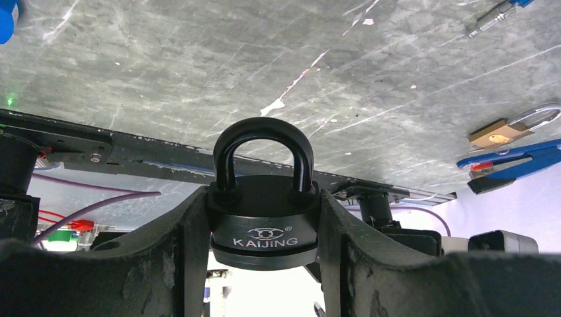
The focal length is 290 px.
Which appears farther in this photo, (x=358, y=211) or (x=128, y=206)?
(x=358, y=211)

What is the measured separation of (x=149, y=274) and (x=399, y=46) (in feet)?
0.851

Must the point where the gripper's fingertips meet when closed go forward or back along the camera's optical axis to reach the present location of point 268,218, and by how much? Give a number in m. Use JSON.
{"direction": "back", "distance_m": 0.020}

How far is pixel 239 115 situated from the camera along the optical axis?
327mm

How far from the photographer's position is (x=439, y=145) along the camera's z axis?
44.5 cm

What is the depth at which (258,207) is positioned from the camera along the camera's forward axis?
0.134 m

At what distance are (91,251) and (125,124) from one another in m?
0.293

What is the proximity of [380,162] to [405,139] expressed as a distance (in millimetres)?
84

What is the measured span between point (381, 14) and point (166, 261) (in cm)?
22.5

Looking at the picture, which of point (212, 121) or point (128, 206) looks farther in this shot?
point (128, 206)

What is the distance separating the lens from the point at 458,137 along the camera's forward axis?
1.392 ft

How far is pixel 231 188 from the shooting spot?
134 millimetres

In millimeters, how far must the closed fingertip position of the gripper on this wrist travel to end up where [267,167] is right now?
318

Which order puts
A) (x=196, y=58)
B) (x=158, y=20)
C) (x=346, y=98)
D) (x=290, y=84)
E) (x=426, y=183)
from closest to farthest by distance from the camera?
(x=158, y=20) < (x=196, y=58) < (x=290, y=84) < (x=346, y=98) < (x=426, y=183)

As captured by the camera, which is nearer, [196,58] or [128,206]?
[196,58]

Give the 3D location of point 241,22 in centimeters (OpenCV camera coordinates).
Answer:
(-2.9, -10.4, 21.4)

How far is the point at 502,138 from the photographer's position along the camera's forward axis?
402 millimetres

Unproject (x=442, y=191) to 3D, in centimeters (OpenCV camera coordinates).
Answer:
(39.3, 7.5, 68.7)

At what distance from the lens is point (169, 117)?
318mm

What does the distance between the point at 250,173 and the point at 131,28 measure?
30.0cm

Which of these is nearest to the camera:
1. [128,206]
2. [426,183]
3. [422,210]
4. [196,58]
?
[196,58]

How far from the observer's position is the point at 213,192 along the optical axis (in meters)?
0.135

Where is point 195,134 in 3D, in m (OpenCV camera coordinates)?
(-0.105, -0.032, 0.356)

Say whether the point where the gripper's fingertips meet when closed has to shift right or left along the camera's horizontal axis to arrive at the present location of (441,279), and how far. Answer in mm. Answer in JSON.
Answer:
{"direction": "right", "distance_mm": 30}

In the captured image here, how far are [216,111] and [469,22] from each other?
0.812ft

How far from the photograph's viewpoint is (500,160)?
1.614 feet

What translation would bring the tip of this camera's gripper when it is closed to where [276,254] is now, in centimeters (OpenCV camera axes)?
(0.5, 2.9, -0.8)
